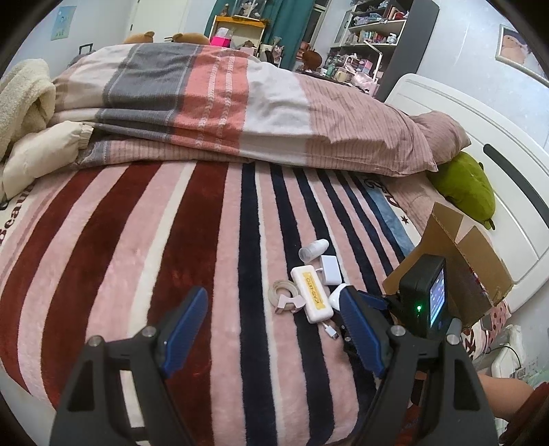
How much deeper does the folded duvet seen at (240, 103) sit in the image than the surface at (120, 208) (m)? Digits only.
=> 0.143
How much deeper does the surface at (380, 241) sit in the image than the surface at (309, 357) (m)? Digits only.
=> 0.209
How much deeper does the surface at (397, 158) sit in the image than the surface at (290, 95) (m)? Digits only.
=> 0.079
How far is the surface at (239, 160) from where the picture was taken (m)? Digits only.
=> 0.477
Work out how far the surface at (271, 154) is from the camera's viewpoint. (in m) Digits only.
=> 0.468
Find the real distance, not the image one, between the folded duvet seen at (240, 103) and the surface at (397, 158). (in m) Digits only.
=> 0.468
